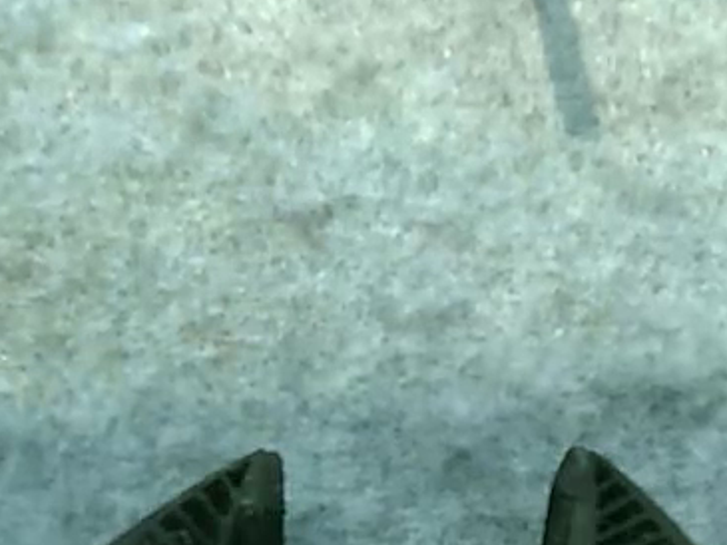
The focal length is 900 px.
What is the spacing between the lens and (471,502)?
12.4 cm

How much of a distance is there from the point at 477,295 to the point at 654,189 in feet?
0.097

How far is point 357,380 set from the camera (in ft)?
0.411

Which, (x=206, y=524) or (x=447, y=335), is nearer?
(x=206, y=524)

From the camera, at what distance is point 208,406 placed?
0.125m

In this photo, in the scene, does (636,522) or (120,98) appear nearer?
(636,522)

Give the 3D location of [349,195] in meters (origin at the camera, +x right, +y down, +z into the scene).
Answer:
(-0.002, -0.011, 0.128)

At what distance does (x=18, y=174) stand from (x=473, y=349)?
0.069 meters

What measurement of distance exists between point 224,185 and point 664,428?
71 millimetres

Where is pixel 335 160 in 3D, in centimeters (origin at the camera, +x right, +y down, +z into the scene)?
(-0.4, -1.6, 12.9)

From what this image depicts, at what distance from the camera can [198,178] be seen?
0.421 feet

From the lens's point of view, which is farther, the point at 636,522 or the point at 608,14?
the point at 608,14

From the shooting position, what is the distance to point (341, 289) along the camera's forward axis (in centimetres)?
12.7

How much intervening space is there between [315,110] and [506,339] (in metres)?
0.043

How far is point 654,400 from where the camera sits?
125 millimetres

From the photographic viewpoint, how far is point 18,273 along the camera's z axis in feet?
0.416

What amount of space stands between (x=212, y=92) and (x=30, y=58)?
0.027 meters

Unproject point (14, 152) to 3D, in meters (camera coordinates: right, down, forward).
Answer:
(-0.050, -0.017, 0.129)

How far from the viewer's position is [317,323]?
12.6cm

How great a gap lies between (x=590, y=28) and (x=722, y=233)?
0.035m

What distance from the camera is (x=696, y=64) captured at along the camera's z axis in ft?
0.432
